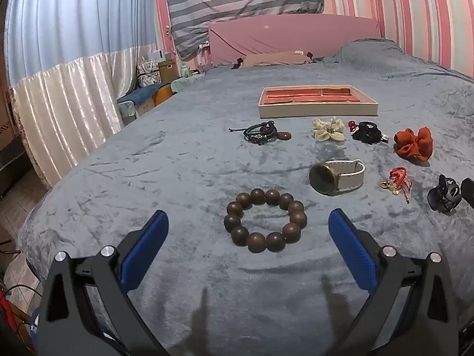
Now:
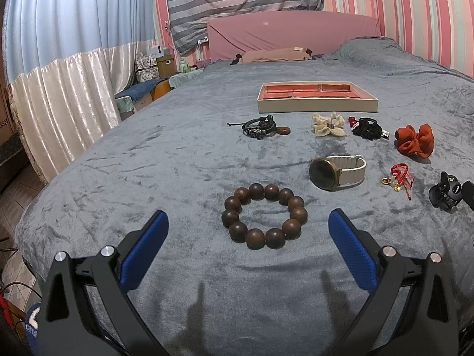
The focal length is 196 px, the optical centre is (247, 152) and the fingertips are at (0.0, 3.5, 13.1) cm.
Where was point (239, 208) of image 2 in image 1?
[240, 213]
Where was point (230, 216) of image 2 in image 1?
[232, 221]
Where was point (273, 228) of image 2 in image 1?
[274, 232]
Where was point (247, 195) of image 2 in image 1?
[248, 200]
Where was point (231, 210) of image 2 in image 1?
[233, 214]
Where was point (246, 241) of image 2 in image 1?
[248, 244]
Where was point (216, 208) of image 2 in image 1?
[218, 213]
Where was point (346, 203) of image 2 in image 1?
[345, 207]
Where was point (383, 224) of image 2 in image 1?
[381, 227]
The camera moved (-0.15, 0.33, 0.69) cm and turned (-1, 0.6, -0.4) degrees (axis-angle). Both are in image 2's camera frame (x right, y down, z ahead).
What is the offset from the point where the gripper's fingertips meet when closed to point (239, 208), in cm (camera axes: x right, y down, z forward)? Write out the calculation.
Same point in image 1: (240, 213)
Lens distortion: small
Corrected for the turn = (240, 213) rotated by (1, -0.6, 0.4) degrees = (238, 209)
Parallax in x = 238 - 239 = -1 px, too small to triangulate
Depth ~ 21.7 cm
Right of the camera ~ -0.9 cm
Down from the camera ~ 6.4 cm
From the fingertips = (right, down, depth) - fingertips = (-0.9, 6.4, 21.7) - (0.0, 3.5, 13.1) = (-0.9, 2.9, 8.6) cm
Between the fingers? no
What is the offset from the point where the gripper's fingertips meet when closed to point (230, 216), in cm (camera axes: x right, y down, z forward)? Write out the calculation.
Same point in image 1: (232, 221)
Lens distortion: small
Corrected for the turn = (232, 221) rotated by (1, -0.6, 0.4) degrees = (230, 217)
Parallax in y = 217 - 216 = 1 px, too small to triangulate
Depth ~ 19.6 cm
Right of the camera ~ -1.8 cm
Down from the camera ~ 6.6 cm
From the fingertips = (right, down, depth) - fingertips = (-1.8, 6.6, 19.6) - (0.0, 3.5, 13.1) = (-1.8, 3.1, 6.5) cm
Between the fingers? no
